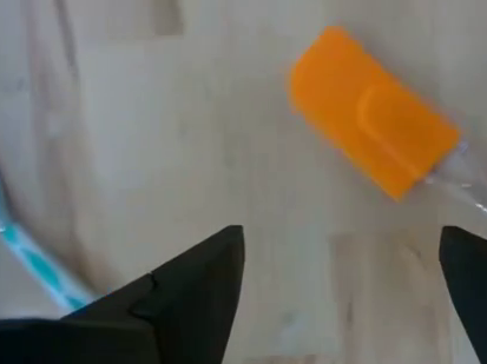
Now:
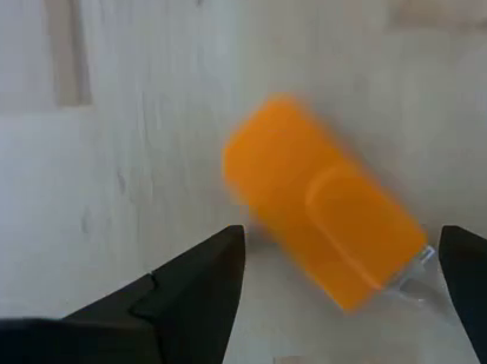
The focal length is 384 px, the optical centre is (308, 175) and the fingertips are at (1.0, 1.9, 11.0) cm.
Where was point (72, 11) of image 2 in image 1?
out of view
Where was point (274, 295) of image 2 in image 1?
[330, 187]
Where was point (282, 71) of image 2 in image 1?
[336, 2]
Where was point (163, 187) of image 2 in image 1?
[240, 107]
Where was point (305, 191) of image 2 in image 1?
[356, 104]
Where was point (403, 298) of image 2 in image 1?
[443, 186]
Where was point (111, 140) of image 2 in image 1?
[200, 65]
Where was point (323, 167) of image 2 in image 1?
[370, 84]
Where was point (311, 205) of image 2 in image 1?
[361, 115]
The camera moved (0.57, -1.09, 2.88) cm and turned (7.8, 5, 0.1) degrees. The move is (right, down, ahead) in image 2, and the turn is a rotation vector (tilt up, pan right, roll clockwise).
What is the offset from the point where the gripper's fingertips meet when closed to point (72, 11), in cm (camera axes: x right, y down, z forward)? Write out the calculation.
Match in image 1: out of view, so can't triangulate
Estimated depth ≈ 11.0 cm
Right of the camera ≈ -6.9 cm
Down from the camera ≈ -4.8 cm
Offset = (right, down, depth) - fingertips = (-6.9, -4.8, 11.0) - (1.0, 1.9, 11.0) = (-7.9, -6.7, 0.0) cm
Between the fingers? no
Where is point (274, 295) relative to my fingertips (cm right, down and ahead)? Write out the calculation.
Match in image 1: (330, 187)
Lens distortion: small
With the camera's turn undone = (330, 187) rotated by (-7.8, -5, -0.1) degrees = (297, 240)
Parallax in y = 240 - 295 = -55 px
Pixels from centre = 240 - 175 = 65 px
Depth = (focal length * move down - pixels from centre * move ahead) / parallax = (384 * (-1.09) - 65 * 2.88) / (-55) = (-418.56 - 187.2) / (-55) = -605.76 / (-55) = 11.0 cm
Right of the camera = (x - centre x) * depth / focal length = (274 - 308) * 11.0 / 384 = -1.0 cm
Down from the camera = (y - centre y) * depth / focal length = (295 - 175) * 11.0 / 384 = 3.4 cm
Offset = (right, down, depth) - fingertips = (-1.0, 3.4, 11.0) - (1.0, 1.9, 11.0) = (-2.0, 1.5, 0.0) cm
Between the fingers? maybe
